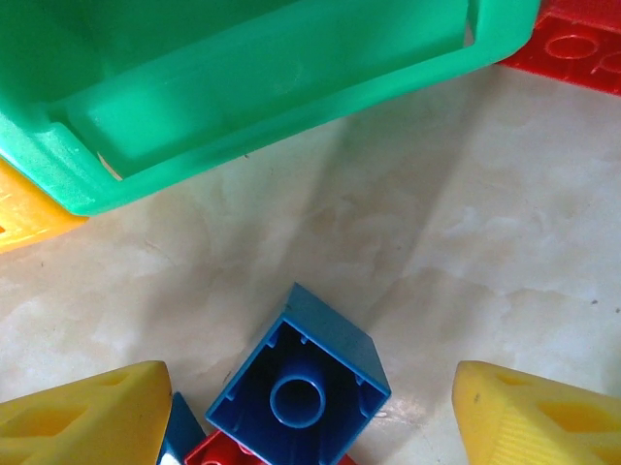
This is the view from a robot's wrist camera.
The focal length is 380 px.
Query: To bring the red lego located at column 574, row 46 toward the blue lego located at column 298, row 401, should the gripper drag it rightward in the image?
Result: no
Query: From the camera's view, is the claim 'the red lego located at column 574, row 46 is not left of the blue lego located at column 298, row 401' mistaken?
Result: no
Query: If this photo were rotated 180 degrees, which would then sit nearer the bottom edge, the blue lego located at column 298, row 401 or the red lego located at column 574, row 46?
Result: the red lego
